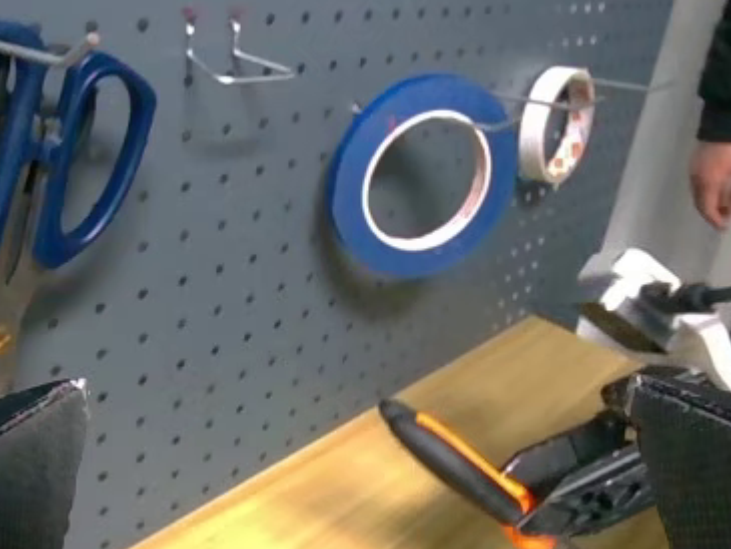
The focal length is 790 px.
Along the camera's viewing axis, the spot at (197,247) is 376 mm out.
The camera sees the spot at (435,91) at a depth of 446 mm.
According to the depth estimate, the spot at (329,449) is 528 mm from the camera.
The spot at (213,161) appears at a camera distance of 364 mm.
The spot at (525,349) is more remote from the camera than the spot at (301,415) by 203 mm.
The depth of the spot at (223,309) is 409 mm.
